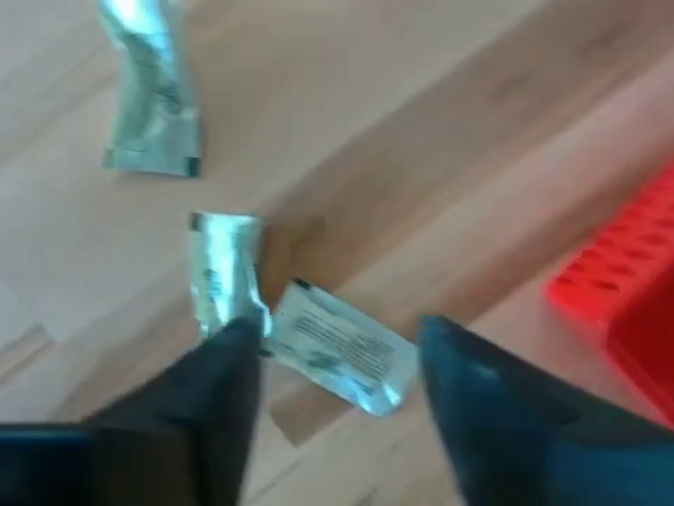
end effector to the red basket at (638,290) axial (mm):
39
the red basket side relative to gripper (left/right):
right
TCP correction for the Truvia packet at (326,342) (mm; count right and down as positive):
-3, 37
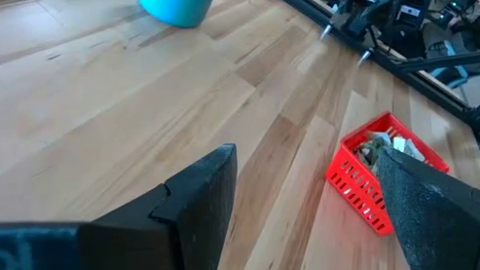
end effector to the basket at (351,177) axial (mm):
199
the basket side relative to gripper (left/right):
right
